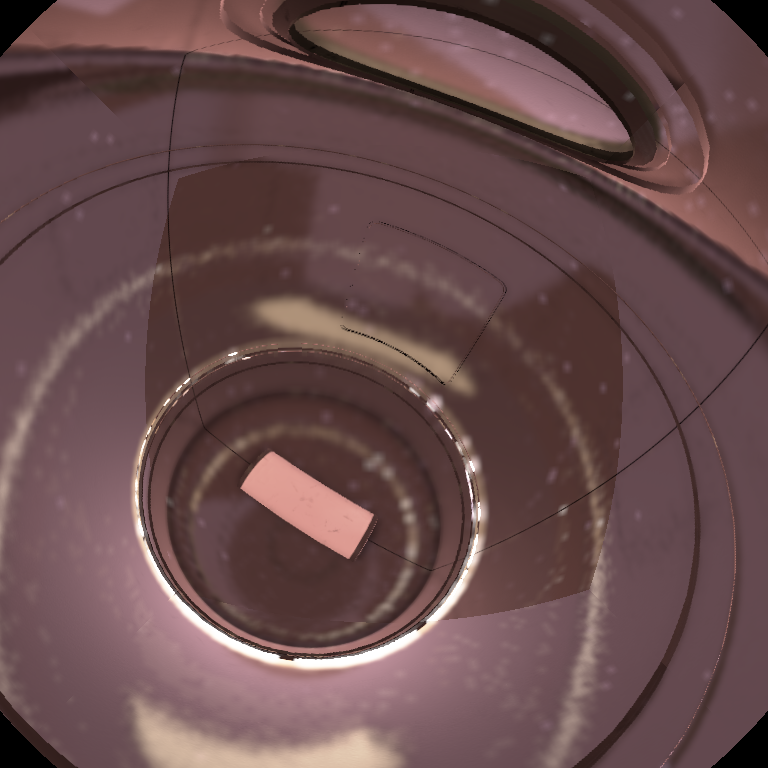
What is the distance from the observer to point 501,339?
23.1cm

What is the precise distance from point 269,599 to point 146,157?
335 mm

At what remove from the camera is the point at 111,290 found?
11.9 centimetres

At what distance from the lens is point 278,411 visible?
1.140 feet

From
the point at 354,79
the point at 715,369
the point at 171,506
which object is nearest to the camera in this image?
the point at 715,369

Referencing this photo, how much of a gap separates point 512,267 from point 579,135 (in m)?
0.124

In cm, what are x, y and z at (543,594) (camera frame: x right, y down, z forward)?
(7.0, 9.3, 9.9)

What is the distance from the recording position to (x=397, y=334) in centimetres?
29.9

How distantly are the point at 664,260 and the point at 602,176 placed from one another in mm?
69

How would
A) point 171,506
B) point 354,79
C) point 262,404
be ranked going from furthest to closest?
point 262,404
point 171,506
point 354,79

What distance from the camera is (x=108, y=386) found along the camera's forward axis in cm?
13.3

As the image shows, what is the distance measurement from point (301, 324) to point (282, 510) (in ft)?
0.611

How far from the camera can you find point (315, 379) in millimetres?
361

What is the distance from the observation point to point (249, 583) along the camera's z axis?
0.212 metres

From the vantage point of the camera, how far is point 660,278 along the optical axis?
108 mm

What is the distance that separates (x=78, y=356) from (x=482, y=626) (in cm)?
24.6

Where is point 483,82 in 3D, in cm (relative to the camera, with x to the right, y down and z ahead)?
(4.1, -12.3, 7.5)

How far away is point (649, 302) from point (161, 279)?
0.985ft

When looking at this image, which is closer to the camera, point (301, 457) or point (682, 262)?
point (682, 262)

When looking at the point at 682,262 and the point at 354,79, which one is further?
the point at 354,79

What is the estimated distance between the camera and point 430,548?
28.7 centimetres

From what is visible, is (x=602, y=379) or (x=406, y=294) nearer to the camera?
(x=602, y=379)

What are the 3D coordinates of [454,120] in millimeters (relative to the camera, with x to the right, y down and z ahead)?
(51, -192, 158)
